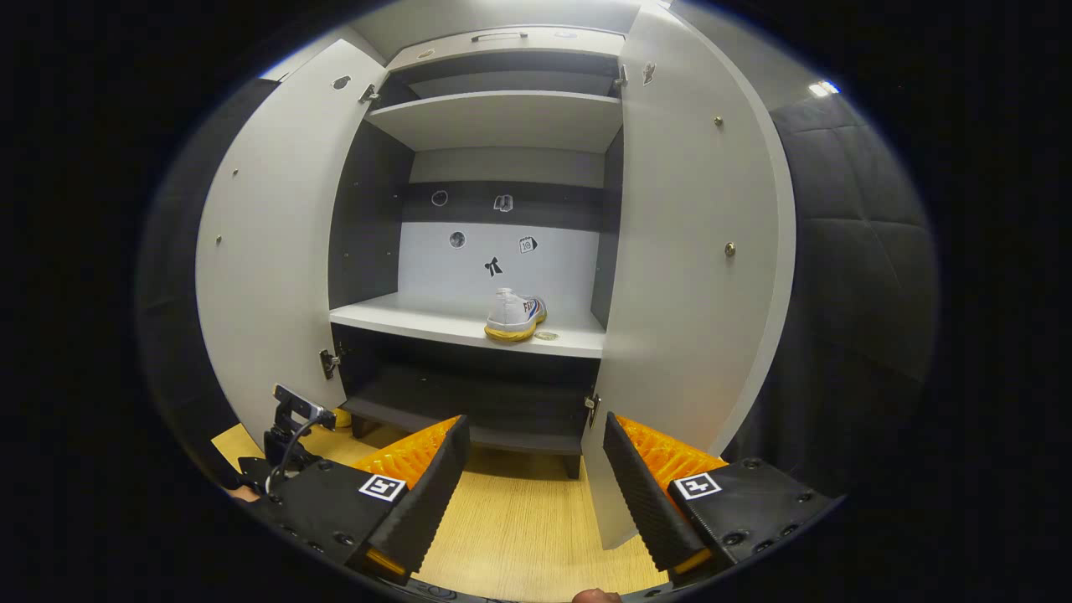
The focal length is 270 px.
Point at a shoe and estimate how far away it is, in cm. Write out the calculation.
Pixel: (519, 312)
Endpoints: (491, 310), (537, 324)
Apparent span = √((537 - 491)² + (324 - 310)²) = 48 px
Actual span ≈ 6.5 cm
Distance = focal length × actual span / apparent span = 270 × 6.5 / 48 = 36.6 cm
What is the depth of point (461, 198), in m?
0.563
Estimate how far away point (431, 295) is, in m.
0.617
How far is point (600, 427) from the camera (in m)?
0.297
